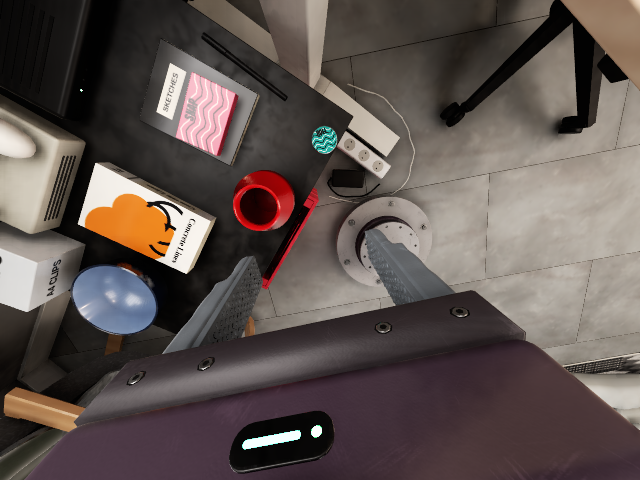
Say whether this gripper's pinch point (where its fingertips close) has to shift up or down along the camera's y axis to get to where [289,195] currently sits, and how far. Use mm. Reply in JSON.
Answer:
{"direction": "up", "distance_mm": 81}

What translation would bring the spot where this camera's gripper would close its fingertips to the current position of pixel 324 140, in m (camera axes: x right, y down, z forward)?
(0.013, -0.178, 0.212)

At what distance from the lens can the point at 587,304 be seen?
1077 millimetres

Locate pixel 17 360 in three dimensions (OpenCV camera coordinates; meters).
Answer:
(-1.145, 0.456, 0.910)

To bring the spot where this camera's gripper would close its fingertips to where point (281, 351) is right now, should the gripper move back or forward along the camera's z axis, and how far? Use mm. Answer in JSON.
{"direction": "back", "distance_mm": 120}

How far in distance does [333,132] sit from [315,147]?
0.037 meters

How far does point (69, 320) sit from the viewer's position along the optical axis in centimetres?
101.2

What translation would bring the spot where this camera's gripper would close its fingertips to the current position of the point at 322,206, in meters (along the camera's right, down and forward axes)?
(0.015, -0.138, 0.707)

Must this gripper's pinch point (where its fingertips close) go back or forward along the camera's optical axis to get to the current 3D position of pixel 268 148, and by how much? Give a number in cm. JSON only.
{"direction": "forward", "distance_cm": 21.8}

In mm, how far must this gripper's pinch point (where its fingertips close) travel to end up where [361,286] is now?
861

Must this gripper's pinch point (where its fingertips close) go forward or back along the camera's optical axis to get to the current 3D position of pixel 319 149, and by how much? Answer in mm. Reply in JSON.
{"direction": "forward", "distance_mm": 216}

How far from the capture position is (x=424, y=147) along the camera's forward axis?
0.838m

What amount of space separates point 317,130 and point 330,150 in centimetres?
3.7

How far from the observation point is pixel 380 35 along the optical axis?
72.9cm

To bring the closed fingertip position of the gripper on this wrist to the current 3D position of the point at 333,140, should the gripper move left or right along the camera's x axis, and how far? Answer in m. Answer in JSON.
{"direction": "right", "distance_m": 0.028}

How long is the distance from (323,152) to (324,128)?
0.037m

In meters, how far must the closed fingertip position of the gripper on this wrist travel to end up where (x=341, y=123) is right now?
0.296

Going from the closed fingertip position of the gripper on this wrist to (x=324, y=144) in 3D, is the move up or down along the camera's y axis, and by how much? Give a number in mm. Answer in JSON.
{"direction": "up", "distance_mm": 172}

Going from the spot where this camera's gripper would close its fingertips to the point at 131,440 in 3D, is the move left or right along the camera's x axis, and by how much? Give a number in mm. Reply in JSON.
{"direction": "left", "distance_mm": 33}

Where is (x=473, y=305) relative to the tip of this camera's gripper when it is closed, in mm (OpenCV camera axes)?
(48, 5, -119)
